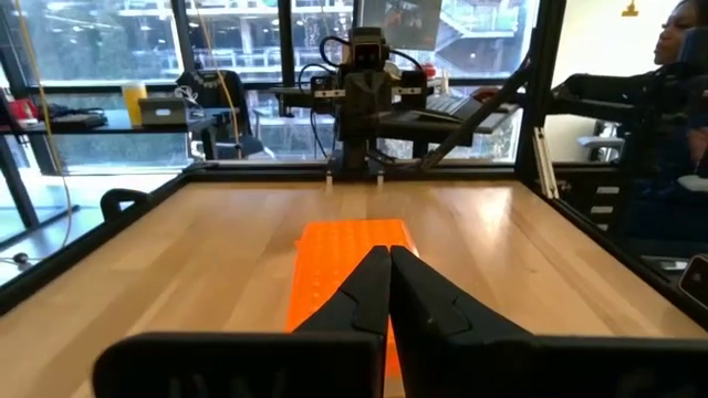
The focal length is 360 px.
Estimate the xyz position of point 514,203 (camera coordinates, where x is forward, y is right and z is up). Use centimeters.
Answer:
(65.1, 28.8, -0.2)

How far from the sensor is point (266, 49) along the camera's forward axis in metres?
2.990

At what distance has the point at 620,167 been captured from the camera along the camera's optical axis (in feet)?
2.449

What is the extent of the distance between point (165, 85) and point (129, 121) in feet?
4.182

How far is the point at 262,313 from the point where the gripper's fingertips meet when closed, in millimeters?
301

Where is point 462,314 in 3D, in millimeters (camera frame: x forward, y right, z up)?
(65, 19, -20)

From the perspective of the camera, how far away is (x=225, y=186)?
74.6 centimetres

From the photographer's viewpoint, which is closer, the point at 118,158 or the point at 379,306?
the point at 379,306

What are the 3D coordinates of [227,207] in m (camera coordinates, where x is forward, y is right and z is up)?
(0.643, -0.233, -0.008)

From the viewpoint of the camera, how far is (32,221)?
265.1 cm

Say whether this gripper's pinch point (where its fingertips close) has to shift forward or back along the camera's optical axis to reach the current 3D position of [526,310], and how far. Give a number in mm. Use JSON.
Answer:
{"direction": "forward", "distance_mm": 262}

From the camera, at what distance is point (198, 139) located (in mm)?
2391

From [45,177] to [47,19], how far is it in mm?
1470

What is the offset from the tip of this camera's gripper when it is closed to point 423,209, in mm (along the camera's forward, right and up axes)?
(516, 105, 7)

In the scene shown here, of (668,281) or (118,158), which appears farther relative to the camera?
(118,158)

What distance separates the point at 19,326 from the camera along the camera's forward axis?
355mm

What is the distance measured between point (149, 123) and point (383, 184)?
163.8 cm

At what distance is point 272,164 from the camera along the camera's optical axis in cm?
83.7

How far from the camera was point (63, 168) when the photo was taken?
3248 millimetres

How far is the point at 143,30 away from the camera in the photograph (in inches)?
115.88

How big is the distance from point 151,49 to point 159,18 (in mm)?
263

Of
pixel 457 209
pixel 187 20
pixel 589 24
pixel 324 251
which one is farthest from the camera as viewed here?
pixel 187 20

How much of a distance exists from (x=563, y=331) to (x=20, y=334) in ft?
1.726

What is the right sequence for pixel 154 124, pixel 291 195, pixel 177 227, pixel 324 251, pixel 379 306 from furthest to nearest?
pixel 154 124, pixel 291 195, pixel 177 227, pixel 324 251, pixel 379 306

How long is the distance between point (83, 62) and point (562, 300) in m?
3.852

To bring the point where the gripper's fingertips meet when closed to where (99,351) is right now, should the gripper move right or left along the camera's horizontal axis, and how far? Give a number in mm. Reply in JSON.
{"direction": "left", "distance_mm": 247}

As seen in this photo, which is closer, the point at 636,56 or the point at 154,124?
the point at 154,124
